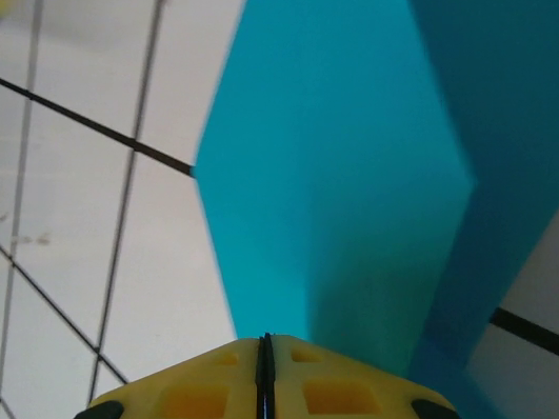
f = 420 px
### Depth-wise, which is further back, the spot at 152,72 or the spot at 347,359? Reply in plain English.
Farther: the spot at 152,72

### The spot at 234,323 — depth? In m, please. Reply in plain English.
Roughly 0.137 m from the viewpoint.

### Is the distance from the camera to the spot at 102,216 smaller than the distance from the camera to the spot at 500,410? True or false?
False

